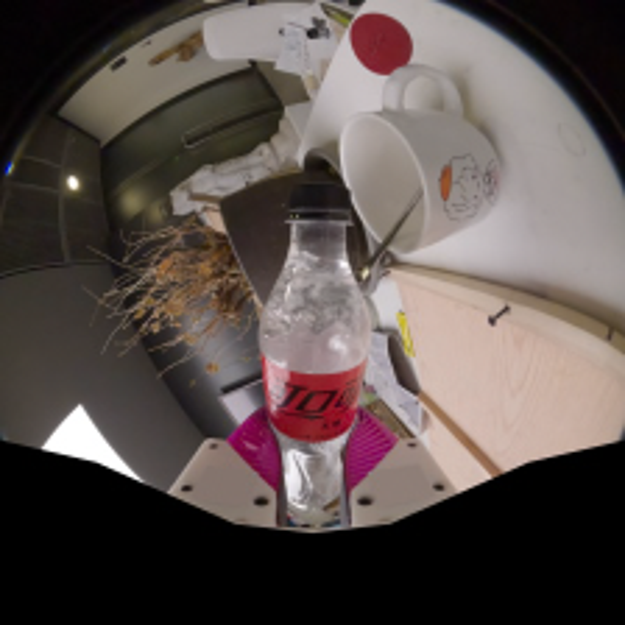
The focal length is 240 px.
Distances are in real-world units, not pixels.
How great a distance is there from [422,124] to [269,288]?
0.27 meters

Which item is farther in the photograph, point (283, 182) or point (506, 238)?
point (283, 182)

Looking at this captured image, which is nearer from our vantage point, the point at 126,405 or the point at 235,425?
the point at 126,405

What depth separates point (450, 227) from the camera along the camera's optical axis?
0.358 ft

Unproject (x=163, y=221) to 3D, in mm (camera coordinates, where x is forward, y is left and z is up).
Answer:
(2226, 1702, 1008)

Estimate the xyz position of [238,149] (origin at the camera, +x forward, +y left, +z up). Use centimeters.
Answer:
(229.0, 88.5, 189.9)

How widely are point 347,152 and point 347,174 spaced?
0.060ft

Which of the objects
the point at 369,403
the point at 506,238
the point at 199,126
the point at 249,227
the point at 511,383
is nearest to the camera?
the point at 506,238

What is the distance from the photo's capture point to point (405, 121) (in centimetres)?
8.1

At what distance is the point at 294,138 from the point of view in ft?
5.44

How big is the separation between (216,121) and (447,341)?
3.34 metres

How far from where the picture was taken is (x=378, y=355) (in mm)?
616

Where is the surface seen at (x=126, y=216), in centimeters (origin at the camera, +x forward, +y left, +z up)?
(216.3, 233.2, 118.3)

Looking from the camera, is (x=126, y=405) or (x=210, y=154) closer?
(x=126, y=405)

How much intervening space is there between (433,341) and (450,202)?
26.5cm

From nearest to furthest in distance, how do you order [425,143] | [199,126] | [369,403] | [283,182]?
[425,143]
[283,182]
[369,403]
[199,126]

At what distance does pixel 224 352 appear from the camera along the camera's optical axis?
247.5 cm

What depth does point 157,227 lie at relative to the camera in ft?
7.31

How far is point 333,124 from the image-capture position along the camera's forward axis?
282mm

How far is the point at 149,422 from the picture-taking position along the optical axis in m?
1.87

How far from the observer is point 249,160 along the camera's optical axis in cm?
179.8

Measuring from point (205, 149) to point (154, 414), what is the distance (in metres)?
3.07

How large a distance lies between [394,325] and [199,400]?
277.1cm
